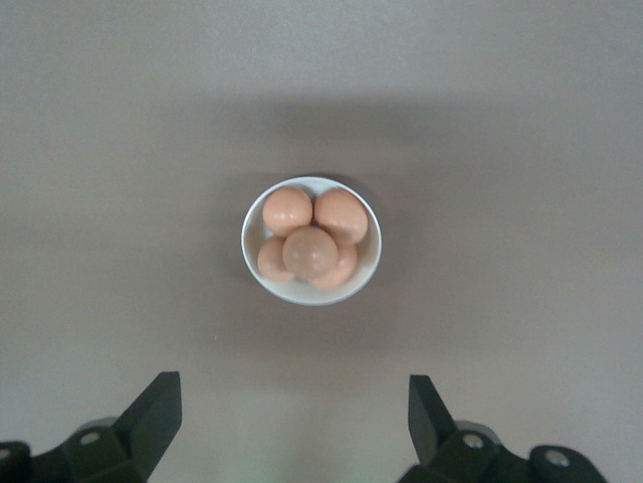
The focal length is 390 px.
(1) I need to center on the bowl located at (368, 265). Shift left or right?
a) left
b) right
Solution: b)
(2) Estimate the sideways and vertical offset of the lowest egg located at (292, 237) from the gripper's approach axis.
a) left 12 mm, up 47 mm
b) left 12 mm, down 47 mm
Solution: a)
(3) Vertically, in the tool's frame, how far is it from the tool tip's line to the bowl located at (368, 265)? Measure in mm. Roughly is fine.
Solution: up 19 mm
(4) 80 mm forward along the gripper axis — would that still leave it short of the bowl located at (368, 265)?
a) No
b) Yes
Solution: b)
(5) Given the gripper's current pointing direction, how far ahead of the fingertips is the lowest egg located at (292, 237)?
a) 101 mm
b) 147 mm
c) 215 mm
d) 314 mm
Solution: b)
